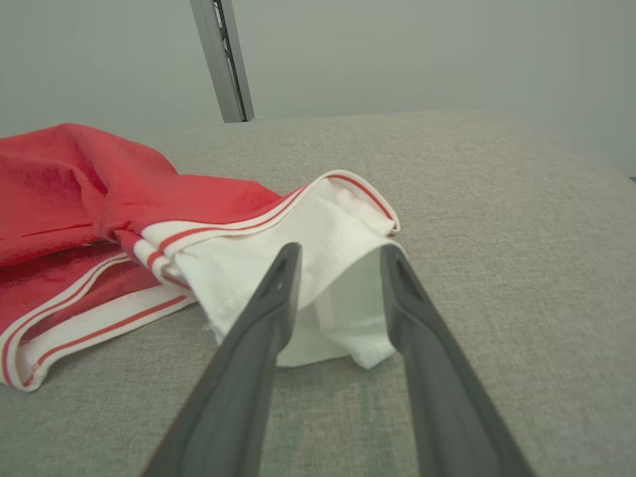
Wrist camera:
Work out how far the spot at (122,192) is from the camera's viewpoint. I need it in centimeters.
18.4 centimeters
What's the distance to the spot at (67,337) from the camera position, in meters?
0.170 meters
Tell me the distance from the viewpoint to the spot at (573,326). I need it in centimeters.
15.7 centimeters
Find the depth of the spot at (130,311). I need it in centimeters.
18.1 centimeters
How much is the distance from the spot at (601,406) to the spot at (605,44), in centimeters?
72.3 centimeters
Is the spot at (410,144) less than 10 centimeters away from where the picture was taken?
no
